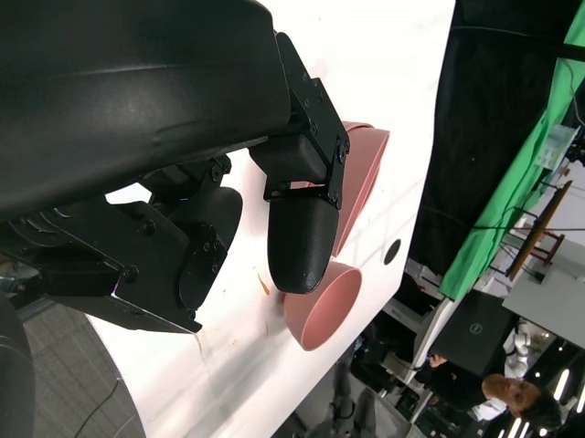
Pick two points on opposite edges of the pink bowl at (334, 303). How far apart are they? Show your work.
Real size ~ 11.8 cm
Opposite edges: (289, 329), (361, 278)
Size in pixels = sqrt((361 - 289)**2 + (329 - 278)**2) = 88 px
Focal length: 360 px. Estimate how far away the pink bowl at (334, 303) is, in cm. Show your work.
Distance = focal length * real size / size in pixels = 360 * 11.8 / 88 = 48.3 cm
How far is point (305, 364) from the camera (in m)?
0.65
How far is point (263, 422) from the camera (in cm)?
62.3
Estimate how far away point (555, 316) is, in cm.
135.6
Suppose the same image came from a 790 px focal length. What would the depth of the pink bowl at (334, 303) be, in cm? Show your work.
Distance = focal length * real size / size in pixels = 790 * 11.8 / 88 = 105.9 cm
